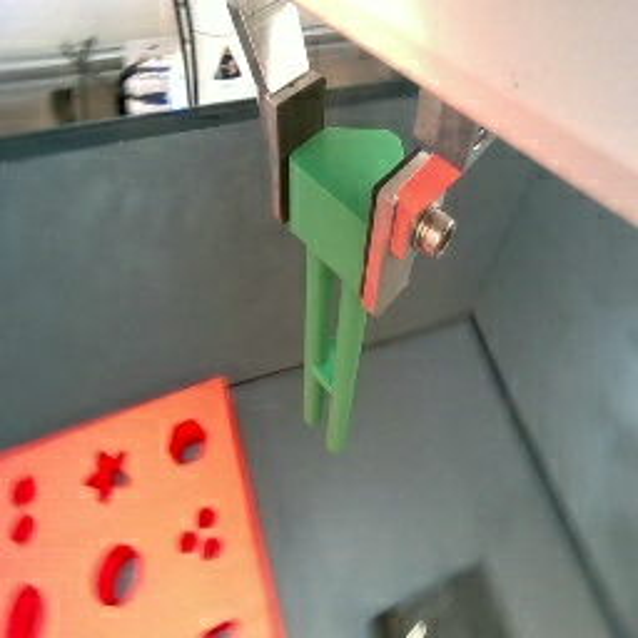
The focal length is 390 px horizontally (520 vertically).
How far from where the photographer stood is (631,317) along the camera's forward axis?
39.2 centimetres

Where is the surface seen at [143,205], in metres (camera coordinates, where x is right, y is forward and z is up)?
(-0.165, 0.380, 0.085)

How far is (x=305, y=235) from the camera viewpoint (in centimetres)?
14.6

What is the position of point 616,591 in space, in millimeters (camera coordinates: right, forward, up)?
(293, 372, -195)

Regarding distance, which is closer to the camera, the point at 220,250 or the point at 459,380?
the point at 220,250

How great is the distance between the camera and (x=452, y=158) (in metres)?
0.103

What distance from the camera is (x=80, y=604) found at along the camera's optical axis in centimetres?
30.5

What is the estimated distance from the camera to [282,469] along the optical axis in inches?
16.23

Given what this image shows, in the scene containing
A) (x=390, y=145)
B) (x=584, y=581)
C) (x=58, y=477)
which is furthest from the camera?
(x=584, y=581)

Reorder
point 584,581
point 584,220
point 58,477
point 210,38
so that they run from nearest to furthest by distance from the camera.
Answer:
point 58,477, point 584,581, point 584,220, point 210,38

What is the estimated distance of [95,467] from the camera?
0.350m

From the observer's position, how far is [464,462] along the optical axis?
1.413ft

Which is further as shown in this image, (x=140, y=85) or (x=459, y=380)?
(x=140, y=85)

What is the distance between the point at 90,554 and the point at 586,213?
1.831 ft

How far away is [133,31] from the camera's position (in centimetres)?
73.4

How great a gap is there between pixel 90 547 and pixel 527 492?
1.412ft

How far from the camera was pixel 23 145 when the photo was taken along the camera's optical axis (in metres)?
0.353

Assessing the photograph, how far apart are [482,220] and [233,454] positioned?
36.3 cm

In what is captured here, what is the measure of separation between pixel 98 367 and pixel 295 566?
24.9 cm

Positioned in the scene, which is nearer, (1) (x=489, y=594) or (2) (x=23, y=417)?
(1) (x=489, y=594)

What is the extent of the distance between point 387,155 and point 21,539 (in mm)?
380

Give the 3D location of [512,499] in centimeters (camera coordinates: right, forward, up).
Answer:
(21.6, 41.7, -14.4)
